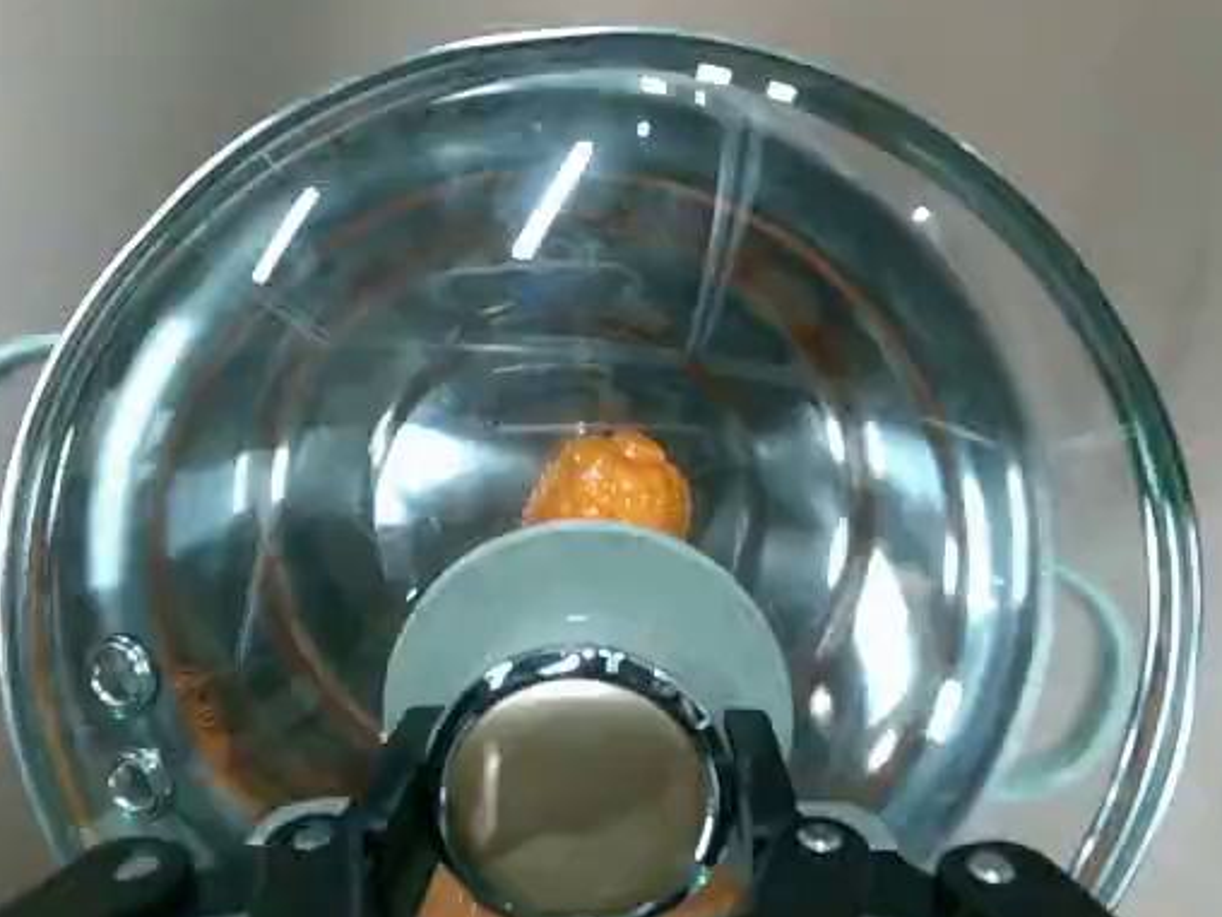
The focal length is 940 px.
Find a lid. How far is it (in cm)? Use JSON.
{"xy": [681, 249], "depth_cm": 21.9}
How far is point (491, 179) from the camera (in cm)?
20.4
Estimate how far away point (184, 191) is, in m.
0.18
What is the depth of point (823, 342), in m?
0.22
